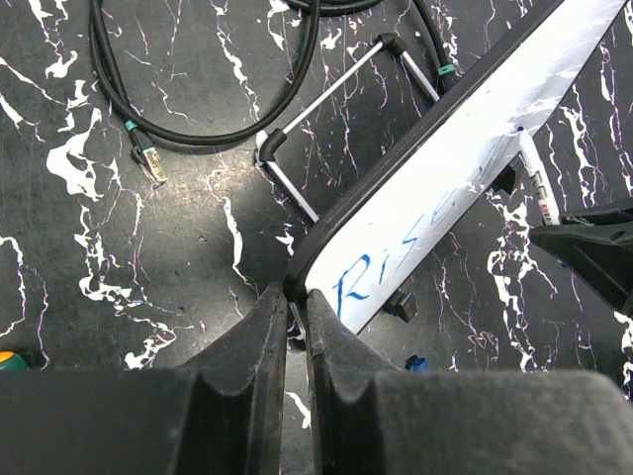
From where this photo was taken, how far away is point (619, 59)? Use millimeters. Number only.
451
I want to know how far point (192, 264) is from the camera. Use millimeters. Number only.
291
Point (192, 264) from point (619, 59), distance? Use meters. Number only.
0.476
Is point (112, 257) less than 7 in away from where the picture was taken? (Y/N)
N
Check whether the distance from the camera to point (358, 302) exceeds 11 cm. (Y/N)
Y
